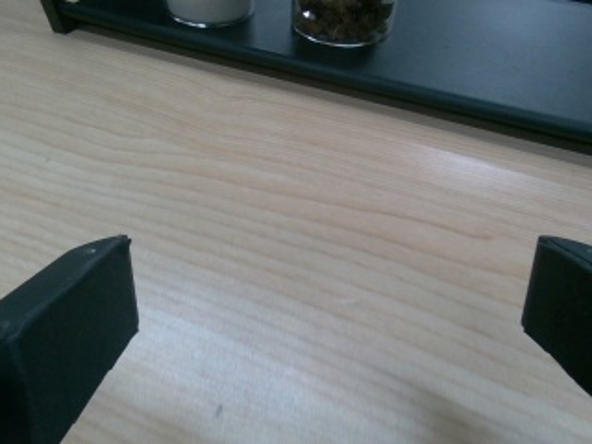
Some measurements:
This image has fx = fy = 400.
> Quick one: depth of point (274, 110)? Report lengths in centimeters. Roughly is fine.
Around 21 cm.
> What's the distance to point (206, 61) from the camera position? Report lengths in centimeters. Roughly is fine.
Roughly 24 cm.
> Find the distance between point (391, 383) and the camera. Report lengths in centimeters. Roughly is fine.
Approximately 12 cm.
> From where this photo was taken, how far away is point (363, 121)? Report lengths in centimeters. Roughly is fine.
Estimated at 20 cm.
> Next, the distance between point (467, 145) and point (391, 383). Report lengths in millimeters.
It comes to 126 mm.
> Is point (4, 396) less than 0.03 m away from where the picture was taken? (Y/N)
N
